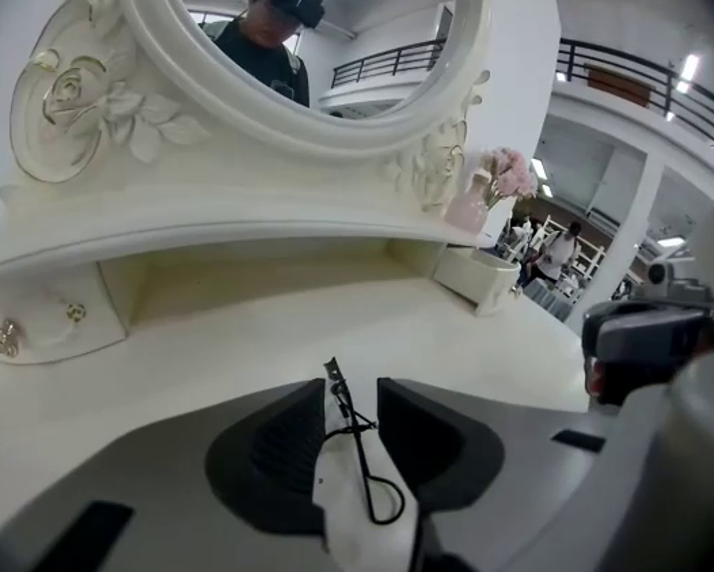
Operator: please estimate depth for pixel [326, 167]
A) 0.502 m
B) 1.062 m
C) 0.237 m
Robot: C) 0.237 m
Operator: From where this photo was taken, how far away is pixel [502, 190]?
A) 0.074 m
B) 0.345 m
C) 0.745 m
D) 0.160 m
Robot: B) 0.345 m
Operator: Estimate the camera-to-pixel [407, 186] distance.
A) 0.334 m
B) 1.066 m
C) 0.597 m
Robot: A) 0.334 m
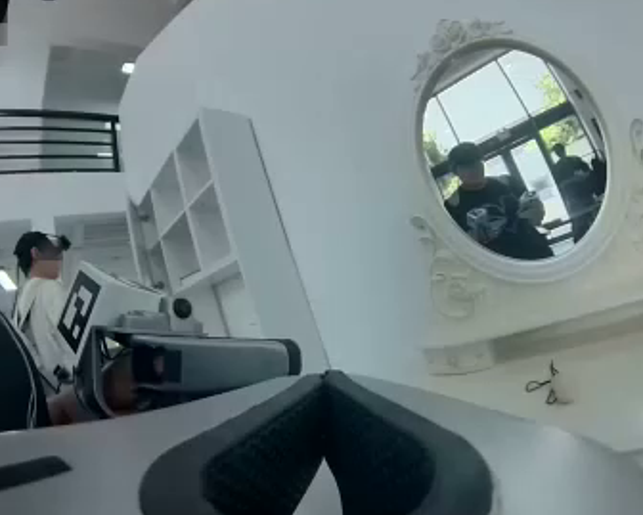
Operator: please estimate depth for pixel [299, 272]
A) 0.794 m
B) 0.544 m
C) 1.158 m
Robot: C) 1.158 m
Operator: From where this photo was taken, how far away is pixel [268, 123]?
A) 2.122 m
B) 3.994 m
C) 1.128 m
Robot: C) 1.128 m
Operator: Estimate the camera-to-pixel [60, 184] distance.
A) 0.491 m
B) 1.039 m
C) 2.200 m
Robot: C) 2.200 m
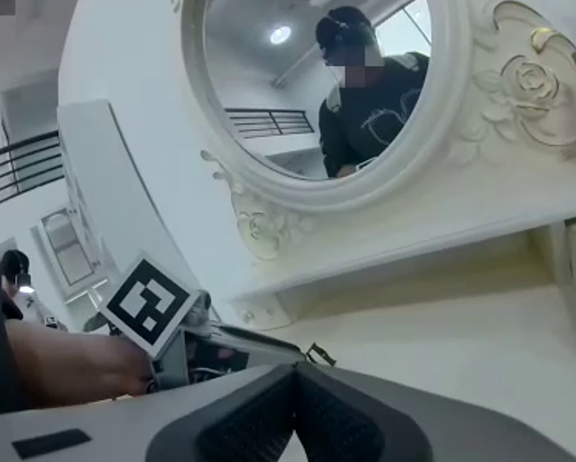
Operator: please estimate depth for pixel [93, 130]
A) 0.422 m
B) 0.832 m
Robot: B) 0.832 m
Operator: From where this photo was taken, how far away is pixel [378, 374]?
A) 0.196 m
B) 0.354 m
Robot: A) 0.196 m
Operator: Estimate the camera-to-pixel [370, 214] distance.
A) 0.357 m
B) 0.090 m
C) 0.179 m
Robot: A) 0.357 m
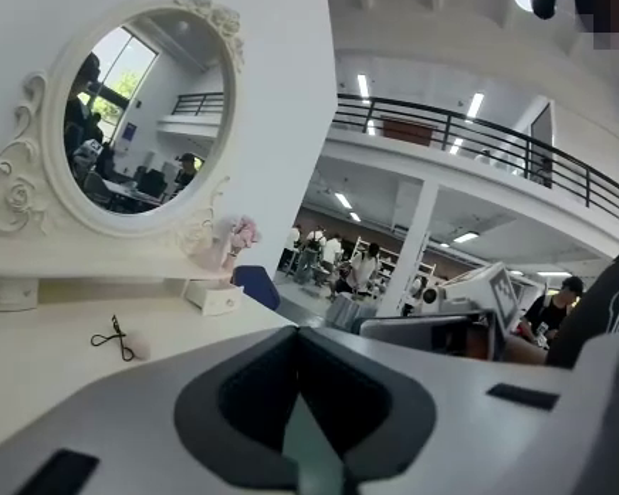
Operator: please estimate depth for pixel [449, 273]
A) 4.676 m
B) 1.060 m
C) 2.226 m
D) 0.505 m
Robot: A) 4.676 m
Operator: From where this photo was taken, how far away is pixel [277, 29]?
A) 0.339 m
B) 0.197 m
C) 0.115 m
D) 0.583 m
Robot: D) 0.583 m
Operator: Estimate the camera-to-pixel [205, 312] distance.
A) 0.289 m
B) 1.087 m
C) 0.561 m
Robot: C) 0.561 m
